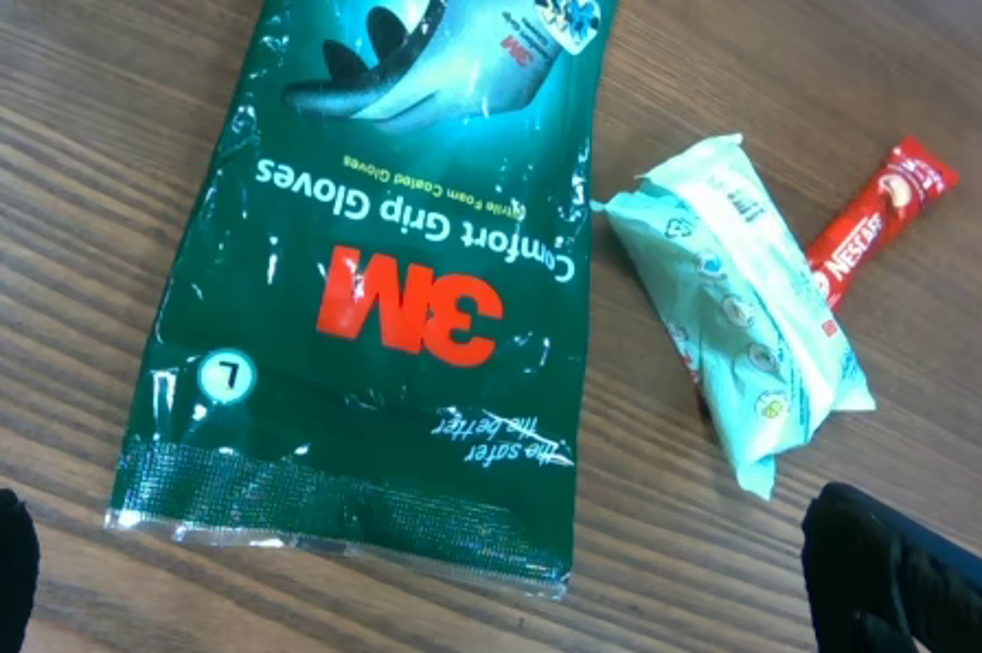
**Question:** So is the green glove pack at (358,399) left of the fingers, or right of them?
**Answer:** left

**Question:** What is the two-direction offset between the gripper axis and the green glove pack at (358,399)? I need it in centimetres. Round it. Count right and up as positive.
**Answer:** (-2, -5)

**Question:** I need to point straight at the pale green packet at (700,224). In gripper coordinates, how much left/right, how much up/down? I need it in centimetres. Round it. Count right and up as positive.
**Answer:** (9, -2)

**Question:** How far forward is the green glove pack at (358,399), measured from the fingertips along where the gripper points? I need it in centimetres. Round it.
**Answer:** 10

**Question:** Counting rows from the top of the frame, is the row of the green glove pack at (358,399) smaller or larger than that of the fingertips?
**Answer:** smaller

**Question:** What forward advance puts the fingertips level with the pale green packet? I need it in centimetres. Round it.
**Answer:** 17

